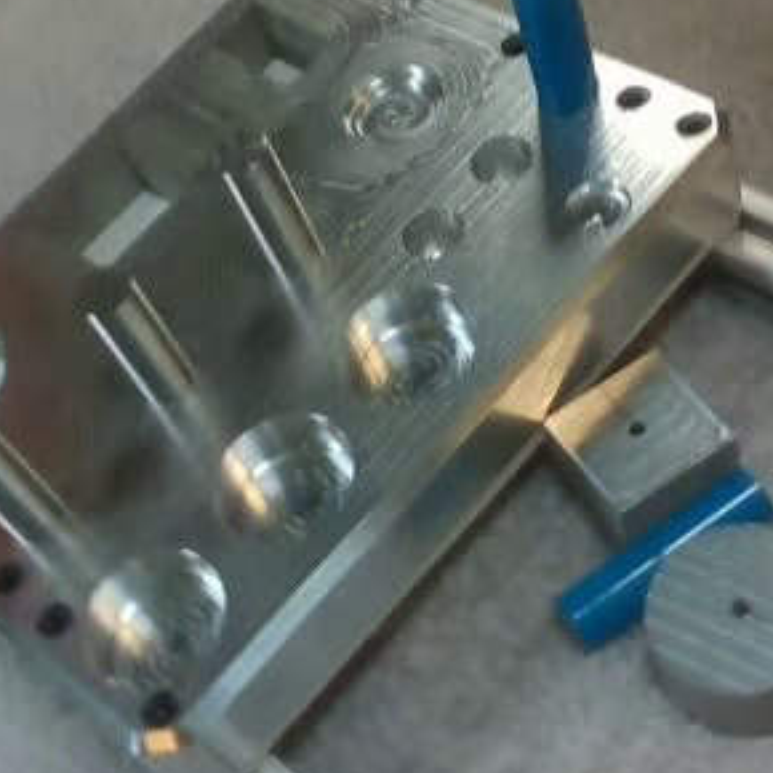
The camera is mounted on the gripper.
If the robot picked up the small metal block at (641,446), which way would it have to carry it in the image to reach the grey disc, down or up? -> Down
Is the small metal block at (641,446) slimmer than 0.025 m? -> No
